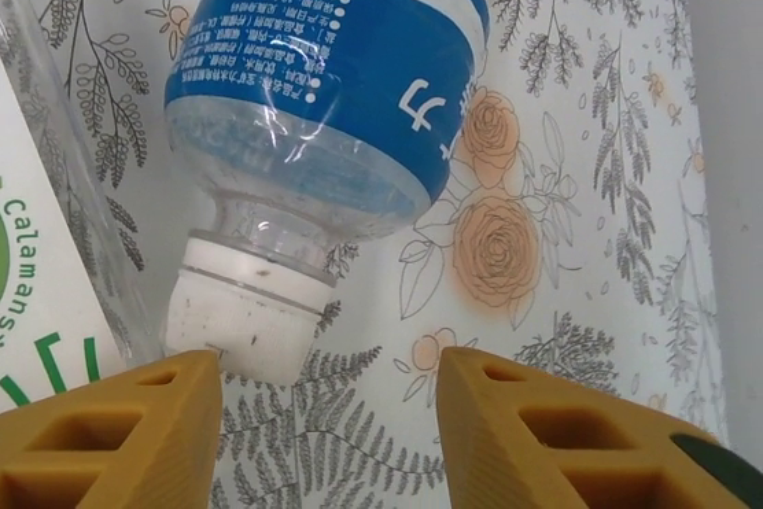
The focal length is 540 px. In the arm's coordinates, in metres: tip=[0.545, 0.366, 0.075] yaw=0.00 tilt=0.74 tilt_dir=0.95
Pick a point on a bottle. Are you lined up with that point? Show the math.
Bottle: pixel (319, 87)
Spot straight below the gripper: (301, 363)
Error right in the picture ≈ -0.005 m (measured in the arm's xy plane; from this camera angle, the point appears right of the landing spot)
Error up in the picture ≈ 0.049 m
Picture right, in the arm's axes = (cos(yaw), sin(yaw)) = (cos(0.00), sin(0.00)) = (1.000, 0.000)
Picture up, in the arm's axes = (-sin(yaw), cos(yaw)) = (0.000, 1.000)
Move = error right × picture right + error up × picture up = -0.005 × (1.000, 0.000) + 0.049 × (0.000, 1.000) = (-0.005, 0.049) m
Target = tip + move = (0.545, 0.366) + (-0.005, 0.049) = (0.540, 0.415) m
Distance to move = √((-0.005)² + 0.049²) = 0.049 m
Lined up (within 0.02 m)? 0.049 ≥ 0.02, so no
